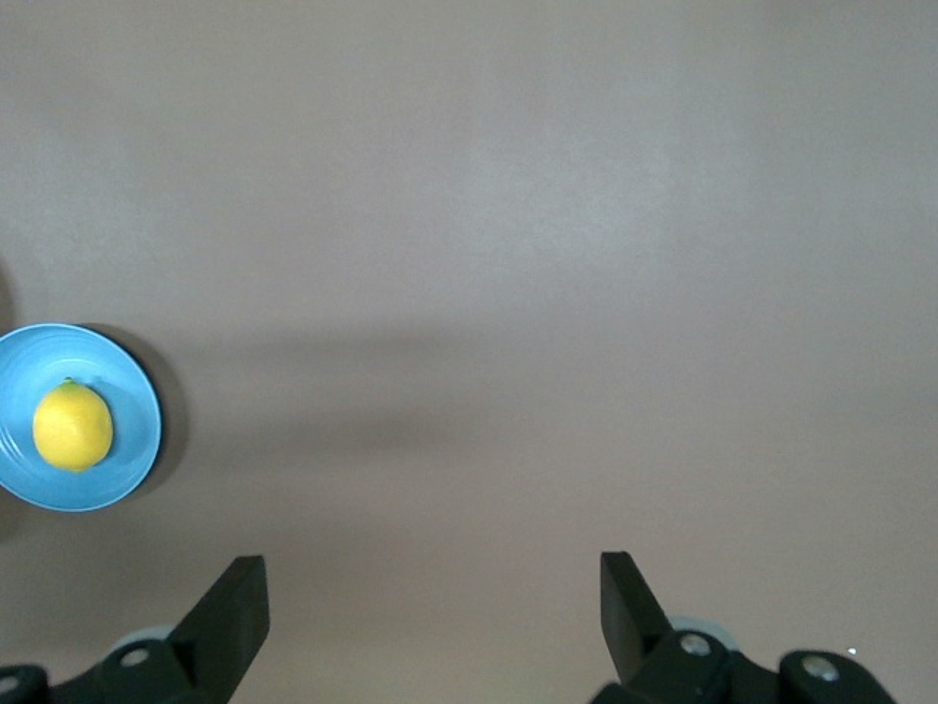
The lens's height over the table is 579 mm.
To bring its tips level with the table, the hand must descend 426 mm.
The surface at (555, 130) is 0 mm above the table.
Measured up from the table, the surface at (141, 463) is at 19 mm.
